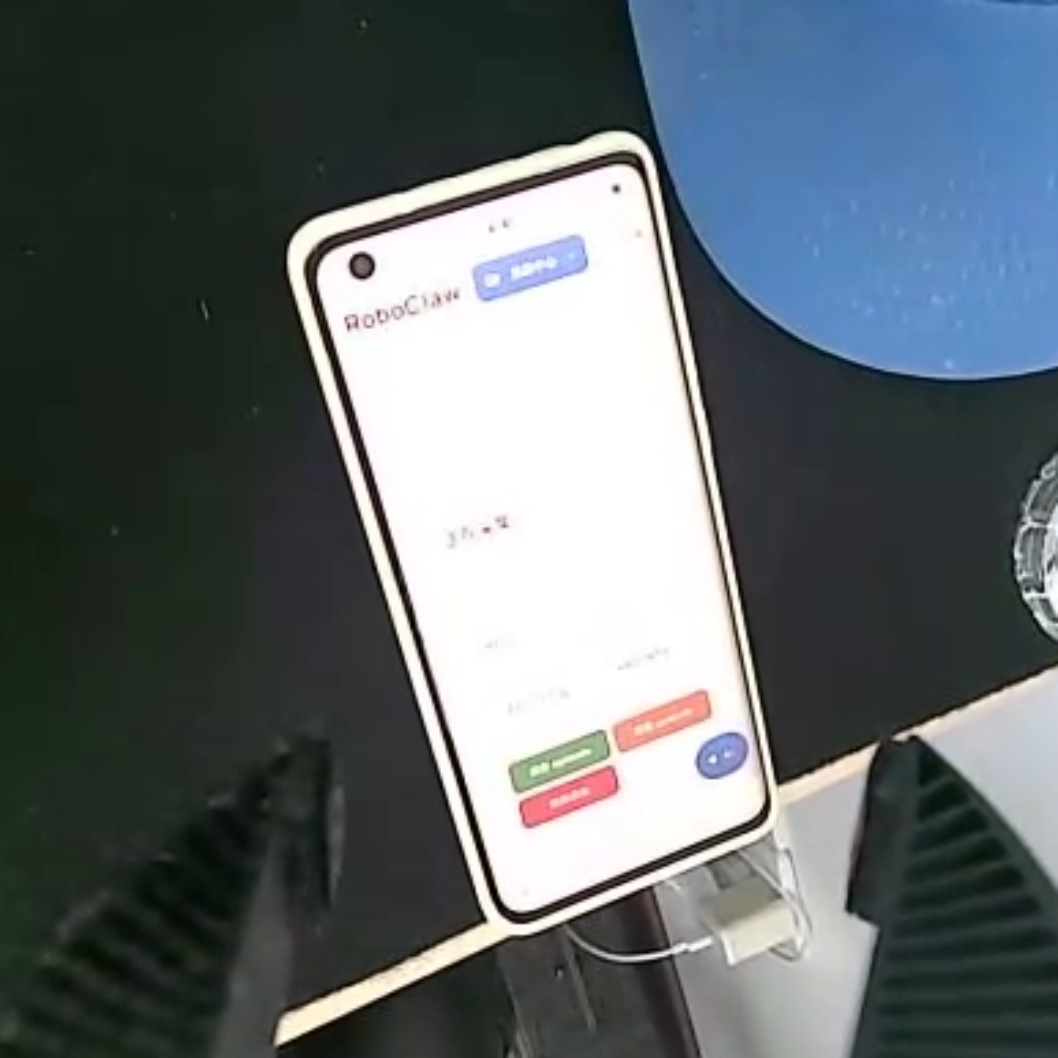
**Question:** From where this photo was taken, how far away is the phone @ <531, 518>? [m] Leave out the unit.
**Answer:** 0.263

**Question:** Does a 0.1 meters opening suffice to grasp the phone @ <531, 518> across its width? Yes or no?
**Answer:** yes

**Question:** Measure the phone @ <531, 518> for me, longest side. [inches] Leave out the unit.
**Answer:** 6.5

